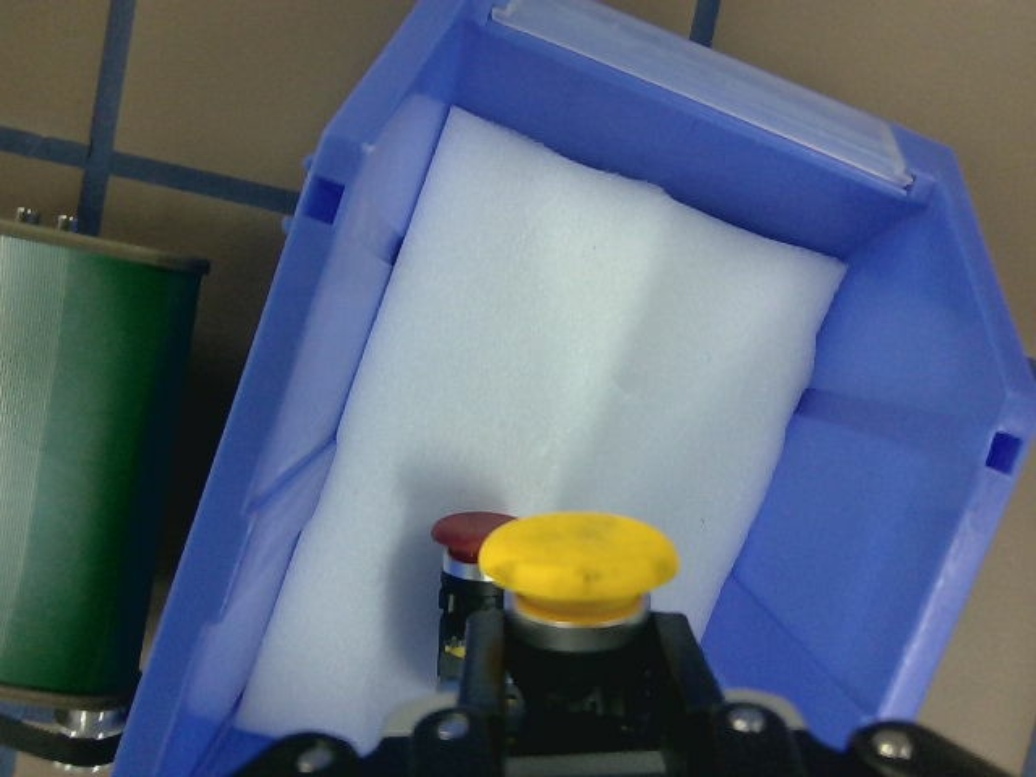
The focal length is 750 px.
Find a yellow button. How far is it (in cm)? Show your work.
Location: (577, 567)
Endpoints: (483, 568), (677, 568)
Size in the image = 677 - 483 = 194 px
Actual size ≈ 3.9 cm
Distance = focal length × actual size / size in the image = 750 × 3.9 / 194 = 15.1 cm
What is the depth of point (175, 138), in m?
0.312
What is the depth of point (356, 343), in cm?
27.5
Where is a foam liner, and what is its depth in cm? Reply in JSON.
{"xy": [588, 343], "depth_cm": 30.3}
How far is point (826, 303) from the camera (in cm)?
30.7
